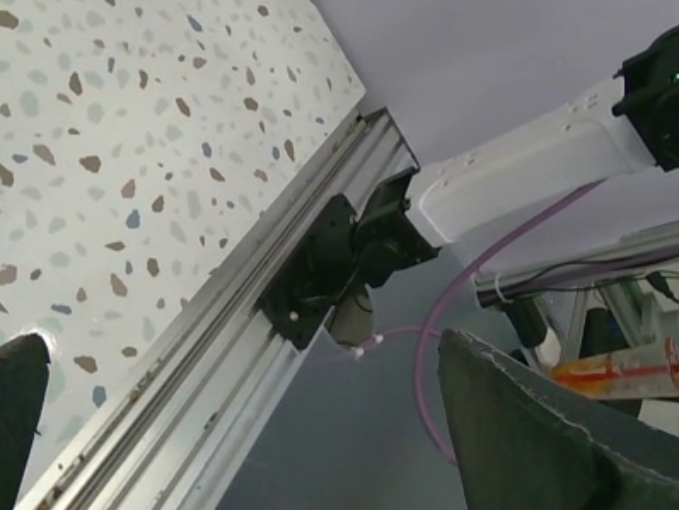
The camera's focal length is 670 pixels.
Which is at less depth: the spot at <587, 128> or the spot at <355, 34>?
spot at <587, 128>
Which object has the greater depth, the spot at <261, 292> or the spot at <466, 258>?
spot at <466, 258>
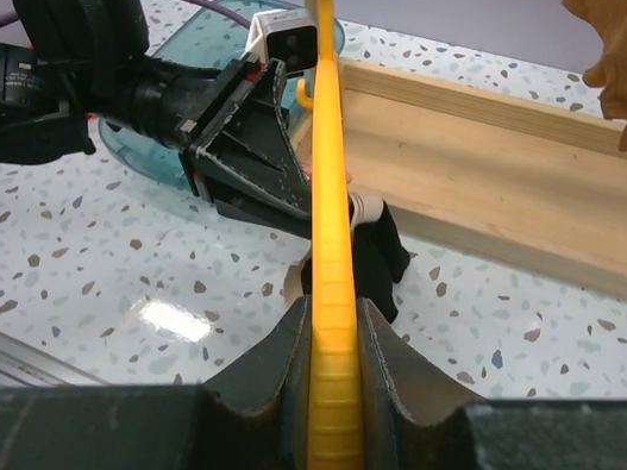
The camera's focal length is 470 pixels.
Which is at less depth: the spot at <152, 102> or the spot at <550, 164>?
spot at <152, 102>
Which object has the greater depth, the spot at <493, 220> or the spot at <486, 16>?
spot at <486, 16>
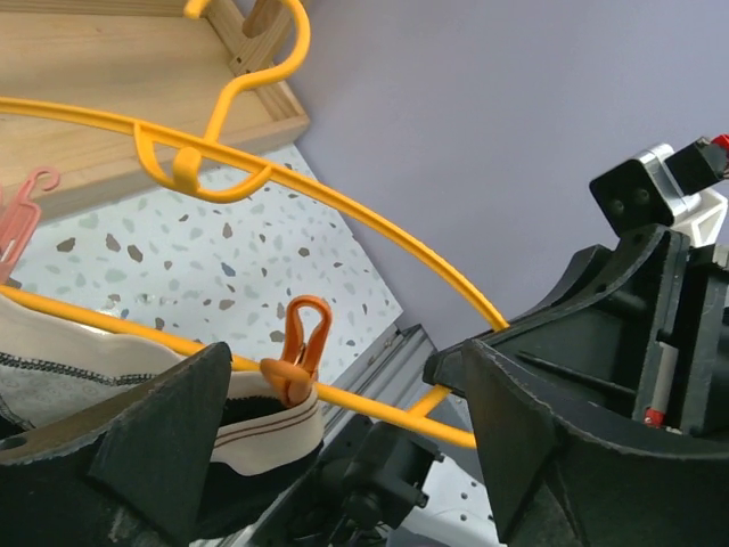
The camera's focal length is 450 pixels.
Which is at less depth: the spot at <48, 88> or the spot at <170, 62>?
spot at <48, 88>
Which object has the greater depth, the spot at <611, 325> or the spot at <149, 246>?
spot at <149, 246>
